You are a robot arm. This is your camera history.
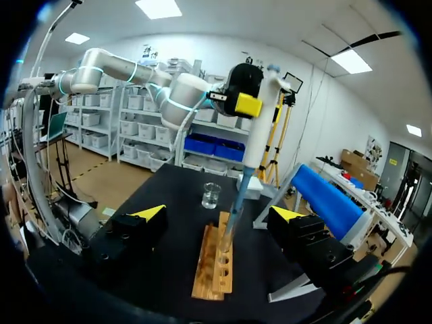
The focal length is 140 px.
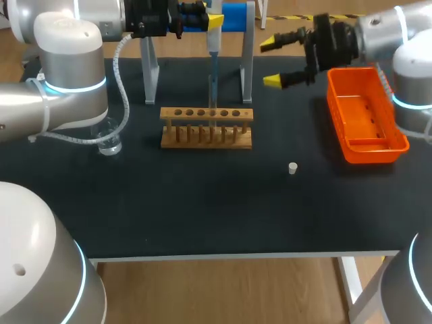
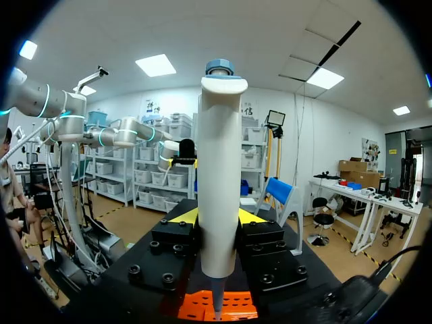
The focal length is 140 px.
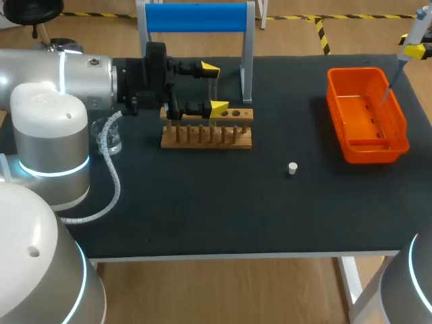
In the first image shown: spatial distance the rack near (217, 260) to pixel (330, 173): 2150 millimeters
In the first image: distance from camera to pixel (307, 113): 2187 millimeters
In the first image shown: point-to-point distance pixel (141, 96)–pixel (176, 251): 2218 millimeters
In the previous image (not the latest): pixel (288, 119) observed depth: 2668 millimeters
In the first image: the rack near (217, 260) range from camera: 232 millimeters
